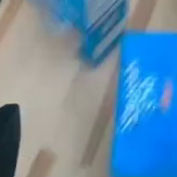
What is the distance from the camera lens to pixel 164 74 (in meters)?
0.163

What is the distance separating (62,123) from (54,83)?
3.6 cm

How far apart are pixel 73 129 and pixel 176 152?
0.466 ft

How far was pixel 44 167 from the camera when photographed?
0.279 metres

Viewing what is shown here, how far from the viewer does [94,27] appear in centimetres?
23.5

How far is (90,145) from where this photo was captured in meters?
0.280

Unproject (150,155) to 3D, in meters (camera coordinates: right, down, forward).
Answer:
(0.027, 0.029, 0.154)

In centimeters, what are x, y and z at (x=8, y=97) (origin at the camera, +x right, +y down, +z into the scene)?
(-6.9, 0.7, 30.1)

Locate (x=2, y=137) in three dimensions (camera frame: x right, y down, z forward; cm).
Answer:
(-2.2, 1.2, 8.9)

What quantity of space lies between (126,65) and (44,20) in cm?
17.2

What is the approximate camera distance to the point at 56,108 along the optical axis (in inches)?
11.53

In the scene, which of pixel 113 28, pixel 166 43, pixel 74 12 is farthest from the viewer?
pixel 113 28

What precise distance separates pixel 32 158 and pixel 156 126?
152mm

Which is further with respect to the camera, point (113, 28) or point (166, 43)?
point (113, 28)

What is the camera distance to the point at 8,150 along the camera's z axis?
9.4cm

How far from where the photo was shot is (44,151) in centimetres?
28.4

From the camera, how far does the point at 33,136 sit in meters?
0.289

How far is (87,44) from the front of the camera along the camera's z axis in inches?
9.82

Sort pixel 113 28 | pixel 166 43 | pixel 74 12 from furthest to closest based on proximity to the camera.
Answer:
1. pixel 113 28
2. pixel 74 12
3. pixel 166 43

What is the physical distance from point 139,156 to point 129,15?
18.4 cm

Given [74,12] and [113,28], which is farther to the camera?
[113,28]

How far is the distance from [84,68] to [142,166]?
15.8cm
